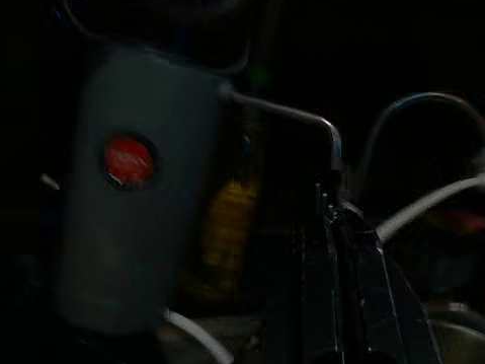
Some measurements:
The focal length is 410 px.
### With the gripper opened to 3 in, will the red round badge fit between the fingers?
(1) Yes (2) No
(1)

